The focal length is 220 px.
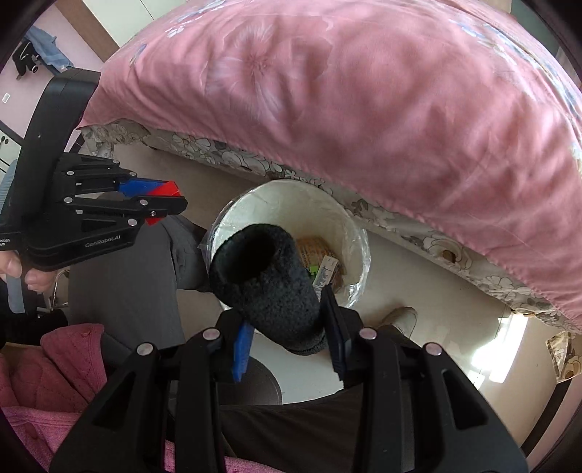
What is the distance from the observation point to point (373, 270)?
1.871 feet

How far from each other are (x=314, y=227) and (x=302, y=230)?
4.4 centimetres

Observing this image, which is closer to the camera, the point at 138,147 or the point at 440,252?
the point at 440,252

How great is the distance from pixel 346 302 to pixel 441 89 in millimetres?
265

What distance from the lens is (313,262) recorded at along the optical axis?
1.931 ft

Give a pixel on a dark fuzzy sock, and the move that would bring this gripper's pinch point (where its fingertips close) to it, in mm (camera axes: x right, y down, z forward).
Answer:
(269,280), offset (-7, -24, -64)

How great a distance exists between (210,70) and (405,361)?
28.7 centimetres

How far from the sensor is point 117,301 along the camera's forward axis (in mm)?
204

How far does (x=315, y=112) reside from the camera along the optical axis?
171mm

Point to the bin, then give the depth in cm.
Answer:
[291, 196], 40.4 cm

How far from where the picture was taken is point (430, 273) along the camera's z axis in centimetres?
53.1

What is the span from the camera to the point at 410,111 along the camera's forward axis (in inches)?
4.90

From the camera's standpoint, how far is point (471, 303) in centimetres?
48.1

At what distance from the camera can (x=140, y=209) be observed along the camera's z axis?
0.134 metres

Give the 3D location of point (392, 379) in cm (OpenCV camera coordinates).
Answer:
(3.0, 4.1, 5.1)

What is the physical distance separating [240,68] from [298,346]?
0.782 ft

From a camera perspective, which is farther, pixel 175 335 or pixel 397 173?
pixel 175 335

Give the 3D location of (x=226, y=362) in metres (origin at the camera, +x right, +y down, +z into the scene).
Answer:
(-0.021, 0.042, 0.066)

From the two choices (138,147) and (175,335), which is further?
(138,147)
